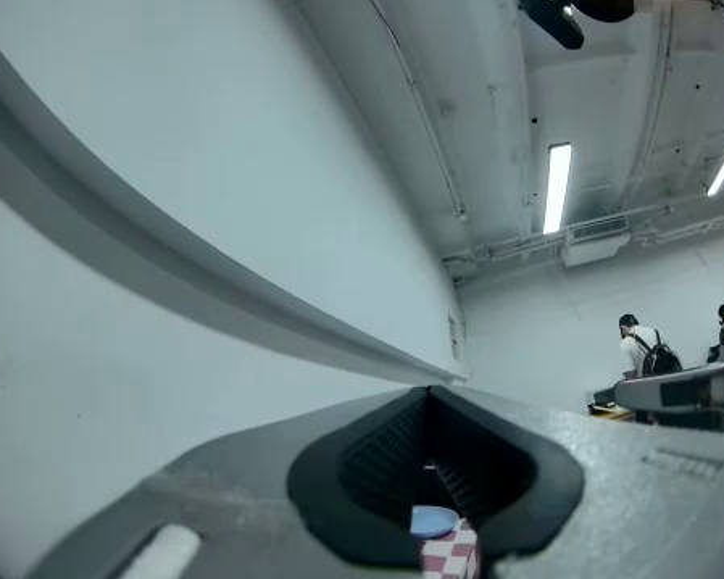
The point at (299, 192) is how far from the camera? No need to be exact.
approx. 3 ft
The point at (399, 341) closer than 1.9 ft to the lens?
no
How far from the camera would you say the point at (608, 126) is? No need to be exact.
approx. 5 ft
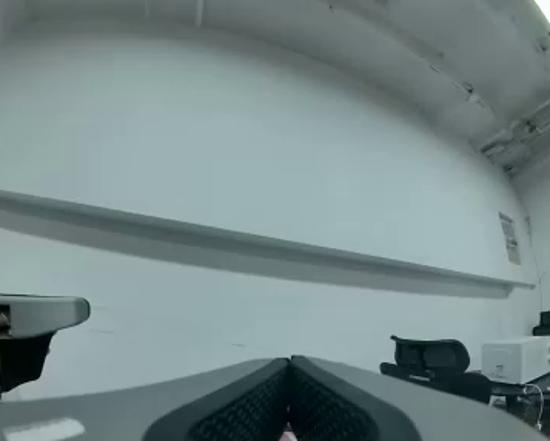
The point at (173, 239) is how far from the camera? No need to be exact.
approx. 4 ft
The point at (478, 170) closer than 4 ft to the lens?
no
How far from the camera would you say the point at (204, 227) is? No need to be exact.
approx. 3 ft
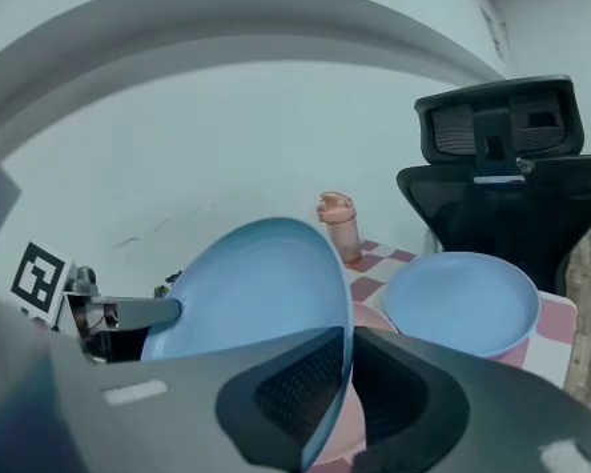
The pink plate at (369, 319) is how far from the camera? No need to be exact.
approx. 1 ft
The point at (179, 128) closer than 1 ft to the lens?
no
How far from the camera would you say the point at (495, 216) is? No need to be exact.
approx. 1 ft
